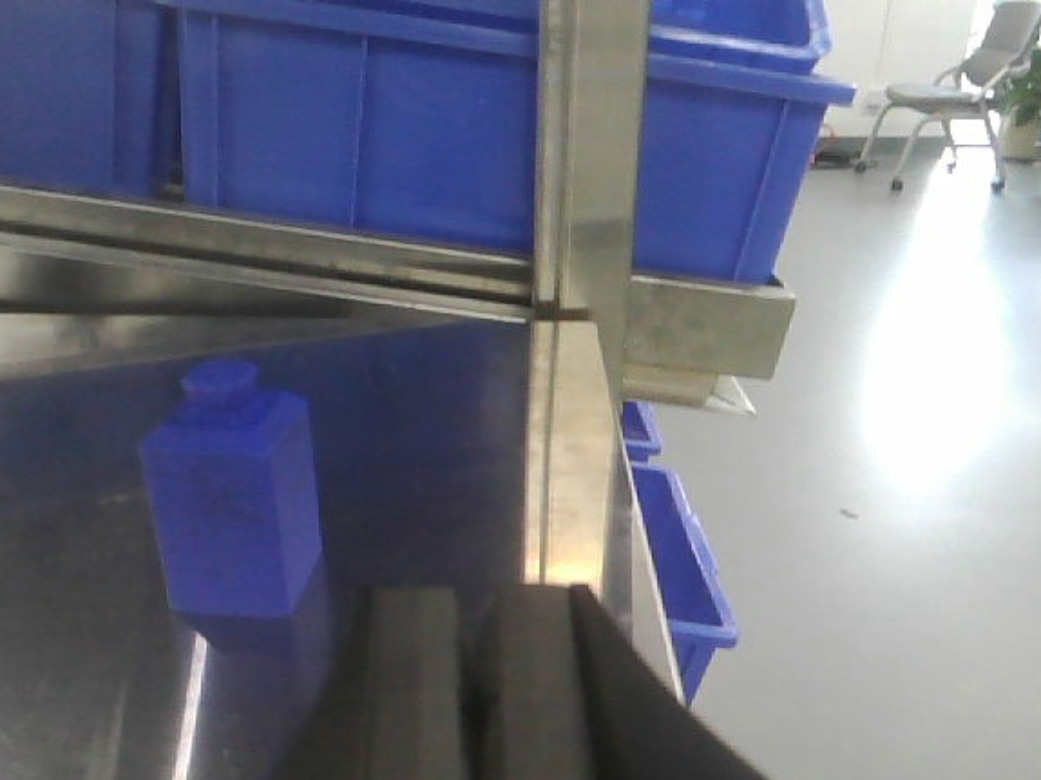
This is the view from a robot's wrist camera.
the blue block seen at (229, 466) actual length - 0.09 meters.
the blue block seen at (229, 466) breadth - 0.06 meters.
the blue block seen at (229, 466) z distance from camera - 0.29 meters.
